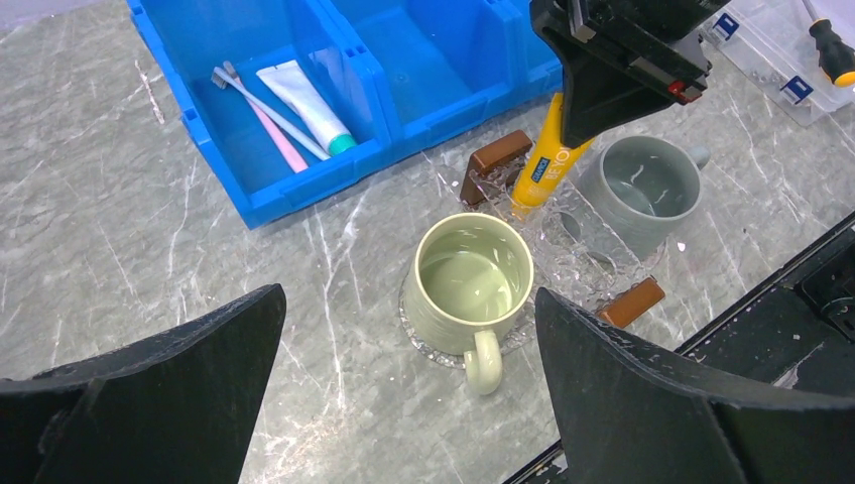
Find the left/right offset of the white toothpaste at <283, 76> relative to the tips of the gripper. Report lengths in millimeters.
Left by 157 millimeters

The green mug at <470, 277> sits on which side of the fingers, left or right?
Right

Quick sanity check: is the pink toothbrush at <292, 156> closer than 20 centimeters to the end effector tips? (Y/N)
N

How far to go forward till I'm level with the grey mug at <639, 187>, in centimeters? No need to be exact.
25 centimeters

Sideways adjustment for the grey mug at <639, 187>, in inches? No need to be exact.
Right by 9 inches

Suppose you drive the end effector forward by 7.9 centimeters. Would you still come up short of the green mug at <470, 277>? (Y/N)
Y

